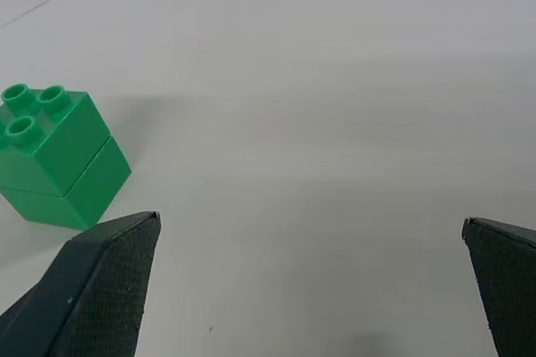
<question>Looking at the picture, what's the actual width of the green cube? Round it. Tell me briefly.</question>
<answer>Around 0.05 m, I'd say.</answer>
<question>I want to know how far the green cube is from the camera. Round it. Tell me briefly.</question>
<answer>Maybe 0.15 m.</answer>
